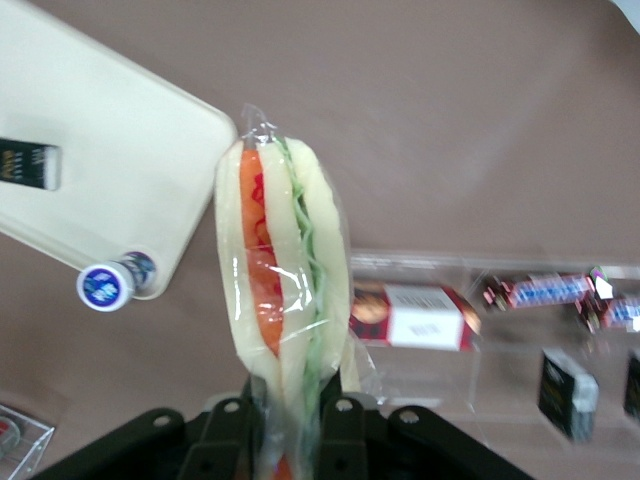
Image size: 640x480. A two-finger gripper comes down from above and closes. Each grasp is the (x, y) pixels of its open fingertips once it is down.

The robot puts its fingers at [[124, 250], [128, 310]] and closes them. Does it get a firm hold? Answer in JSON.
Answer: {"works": true}

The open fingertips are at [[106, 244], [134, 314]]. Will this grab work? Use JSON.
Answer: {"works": true}

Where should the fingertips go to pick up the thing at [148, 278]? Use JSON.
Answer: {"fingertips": [[97, 257], [133, 305]]}

